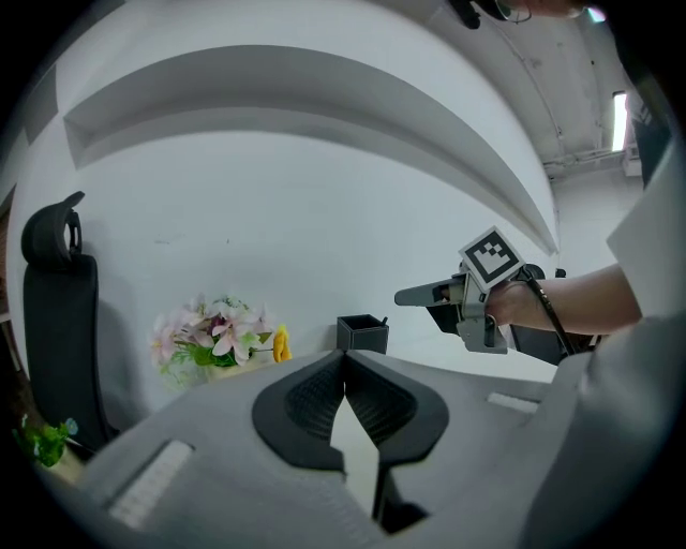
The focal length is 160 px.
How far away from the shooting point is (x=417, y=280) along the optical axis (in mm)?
474

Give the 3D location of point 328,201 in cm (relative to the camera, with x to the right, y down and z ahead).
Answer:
(-3.6, -17.2, 36.9)

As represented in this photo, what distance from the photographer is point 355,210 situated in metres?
0.392

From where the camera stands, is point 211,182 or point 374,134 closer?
point 211,182

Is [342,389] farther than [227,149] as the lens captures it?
No

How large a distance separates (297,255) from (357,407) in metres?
0.316

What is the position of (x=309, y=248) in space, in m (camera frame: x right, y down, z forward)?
(-0.078, -0.056, 0.363)

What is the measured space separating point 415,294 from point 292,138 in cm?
44.7

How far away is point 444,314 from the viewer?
9.22 inches

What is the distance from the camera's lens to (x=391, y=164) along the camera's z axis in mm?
419

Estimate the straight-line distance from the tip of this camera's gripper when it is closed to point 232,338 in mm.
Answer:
183

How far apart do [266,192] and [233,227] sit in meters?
0.107

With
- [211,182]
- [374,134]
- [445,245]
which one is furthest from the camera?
[445,245]

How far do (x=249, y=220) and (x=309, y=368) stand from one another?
343mm

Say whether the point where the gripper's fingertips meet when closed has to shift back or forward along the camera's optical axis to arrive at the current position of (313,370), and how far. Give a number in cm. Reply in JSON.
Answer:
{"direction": "back", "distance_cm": 3.2}

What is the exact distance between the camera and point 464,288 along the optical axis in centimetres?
17.9

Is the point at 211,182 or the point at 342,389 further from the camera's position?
the point at 211,182

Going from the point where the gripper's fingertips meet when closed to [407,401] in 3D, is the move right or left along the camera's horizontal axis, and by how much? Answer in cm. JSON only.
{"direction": "right", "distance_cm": 1.9}

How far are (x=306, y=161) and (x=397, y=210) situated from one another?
0.907 ft

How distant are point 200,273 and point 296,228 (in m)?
0.238

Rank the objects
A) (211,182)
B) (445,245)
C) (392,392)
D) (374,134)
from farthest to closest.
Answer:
(445,245)
(374,134)
(211,182)
(392,392)

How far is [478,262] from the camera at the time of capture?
6.70 inches

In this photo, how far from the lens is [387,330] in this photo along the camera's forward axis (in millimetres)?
323

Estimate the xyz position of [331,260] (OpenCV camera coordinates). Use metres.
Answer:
(-0.028, -0.030, 0.382)

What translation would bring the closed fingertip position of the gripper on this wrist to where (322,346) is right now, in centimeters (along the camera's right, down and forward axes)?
(-6.2, 13.5, 27.7)

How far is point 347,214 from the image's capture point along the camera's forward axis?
1.269 feet

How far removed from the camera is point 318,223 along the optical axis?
0.366 meters
